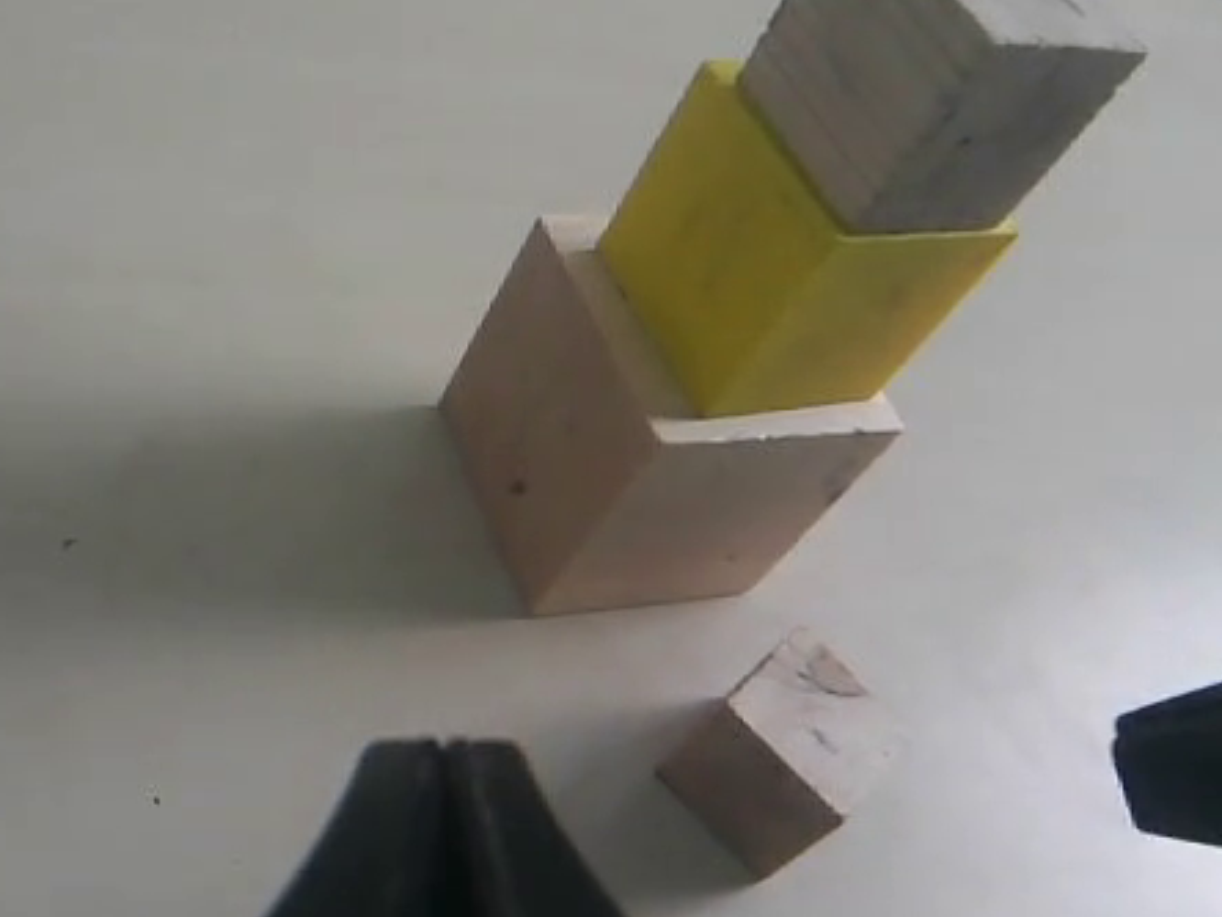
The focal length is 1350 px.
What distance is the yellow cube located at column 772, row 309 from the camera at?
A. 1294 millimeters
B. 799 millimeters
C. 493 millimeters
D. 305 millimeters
D
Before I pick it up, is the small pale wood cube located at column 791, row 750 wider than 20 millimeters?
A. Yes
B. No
A
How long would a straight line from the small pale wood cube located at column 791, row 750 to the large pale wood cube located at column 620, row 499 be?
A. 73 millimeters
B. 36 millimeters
A
